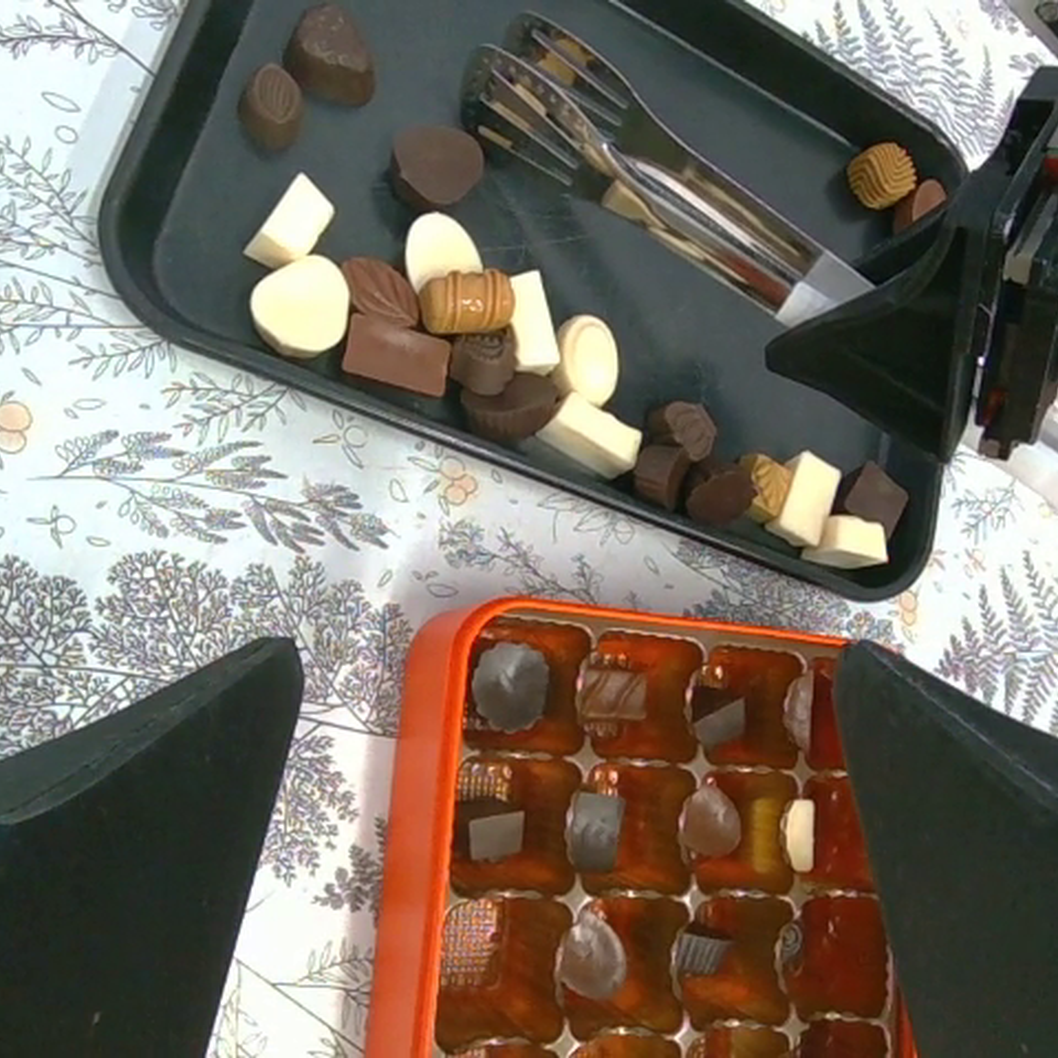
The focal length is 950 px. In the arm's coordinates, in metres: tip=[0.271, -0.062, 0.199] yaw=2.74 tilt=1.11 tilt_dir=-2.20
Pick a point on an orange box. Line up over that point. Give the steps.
Orange box: at (430, 750)
Where the gripper would land: (334, 689)
Offset right in the picture ≈ 0.022 m
Offset up in the picture ≈ -0.019 m
Picture right, in the arm's axes = (cos(yaw), sin(yaw)) = (cos(2.74), sin(2.74)) = (-0.920, 0.391)
Picture up, in the arm's axes = (-sin(yaw), cos(yaw)) = (-0.391, -0.920)
Move = offset right × picture right + offset up × picture up = 0.022 × (-0.920, 0.391) + (-0.019) × (-0.391, -0.920) = (-0.013, 0.026) m
Target = tip + move = (0.271, -0.062) + (-0.013, 0.026) = (0.258, -0.036) m
Length of the move = √((-0.013)² + 0.026²) = 0.029 m
Lined up before moving (within 0.02 m)? 0.029 ≥ 0.02, so no
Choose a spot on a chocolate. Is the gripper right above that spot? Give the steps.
Chocolate: at (437, 159)
Where the gripper would land: (334, 689)
Offset right in the picture ≈ 0.023 m
Offset up in the picture ≈ 0.193 m
Picture right, in the arm's axes = (cos(yaw), sin(yaw)) = (cos(2.74), sin(2.74)) = (-0.920, 0.391)
Picture up, in the arm's axes = (-sin(yaw), cos(yaw)) = (-0.391, -0.920)
Move = offset right × picture right + offset up × picture up = 0.023 × (-0.920, 0.391) + 0.193 × (-0.391, -0.920) = (-0.097, -0.169) m
Target = tip + move = (0.271, -0.062) + (-0.097, -0.169) = (0.174, -0.231) m
Length of the move = √((-0.097)² + (-0.169)²) = 0.195 m
Lined up (within 0.02 m)? 0.195 ≥ 0.02, so no
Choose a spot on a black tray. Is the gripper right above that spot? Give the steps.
Black tray: at (781, 120)
Where the gripper would land: (334, 689)
Offset right in the picture ≈ 0.190 m
Offset up in the picture ≈ 0.268 m
Picture right, in the arm's axes = (cos(yaw), sin(yaw)) = (cos(2.74), sin(2.74)) = (-0.920, 0.391)
Picture up, in the arm's axes = (-sin(yaw), cos(yaw)) = (-0.391, -0.920)
Move = offset right × picture right + offset up × picture up = 0.190 × (-0.920, 0.391) + 0.268 × (-0.391, -0.920) = (-0.280, -0.172) m
Target = tip + move = (0.271, -0.062) + (-0.280, -0.172) = (-0.009, -0.234) m
Length of the move = √((-0.280)² + (-0.172)²) = 0.329 m
Lined up (within 0.02 m)? 0.329 ≥ 0.02, so no
